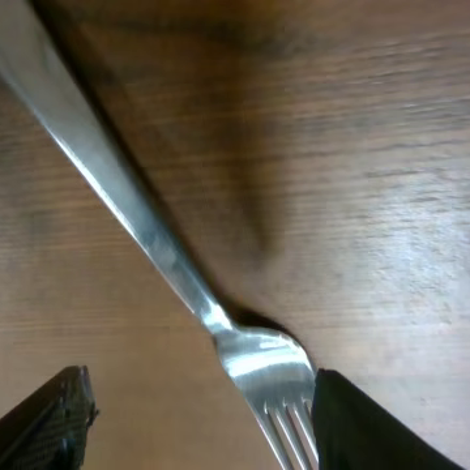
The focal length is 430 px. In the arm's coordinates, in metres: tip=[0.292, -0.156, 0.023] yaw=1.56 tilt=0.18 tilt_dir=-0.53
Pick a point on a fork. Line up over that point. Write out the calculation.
Fork: at (263, 358)
Where the gripper would land: (207, 293)
Error right in the image ≈ 0.017 m
Error up in the image ≈ -0.024 m
Image right, in the arm's axes = (cos(yaw), sin(yaw)) = (cos(1.56), sin(1.56)) = (0.011, 1.000)
Image up, in the arm's axes = (-sin(yaw), cos(yaw)) = (-1.000, 0.011)
Move = error right · image right + error up · image up = 0.017 · (0.011, 1.000) + (-0.024) · (-1.000, 0.011) = (0.024, 0.017) m
New position = tip + move = (0.292, -0.156) + (0.024, 0.017) = (0.316, -0.139) m
Length of the move = √(0.024² + 0.017²) = 0.029 m
Lined up to begin with (within 0.02 m)? 0.029 ≥ 0.02, so no
